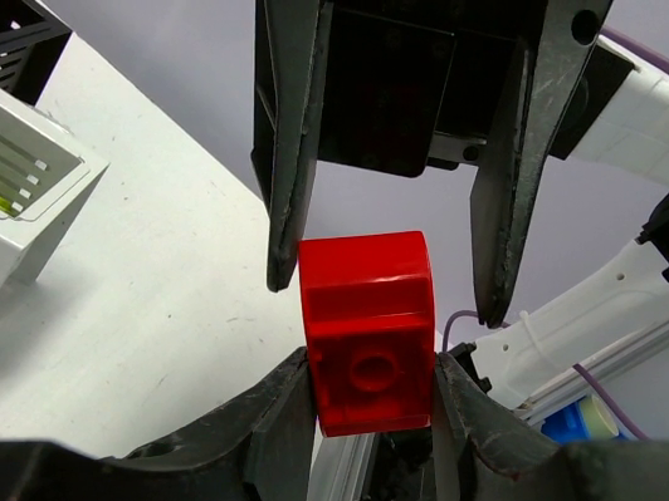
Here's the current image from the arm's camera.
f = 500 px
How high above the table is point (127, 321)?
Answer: About 0.0 cm.
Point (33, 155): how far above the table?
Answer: About 11.2 cm.
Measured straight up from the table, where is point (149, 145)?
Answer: About 0.0 cm.
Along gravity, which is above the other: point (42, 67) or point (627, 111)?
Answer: Point (627, 111).
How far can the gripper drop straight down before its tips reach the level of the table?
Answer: About 26.1 cm.
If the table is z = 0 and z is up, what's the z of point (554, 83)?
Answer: About 34.6 cm.
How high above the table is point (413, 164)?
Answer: About 29.5 cm.
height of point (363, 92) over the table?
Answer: About 30.2 cm.
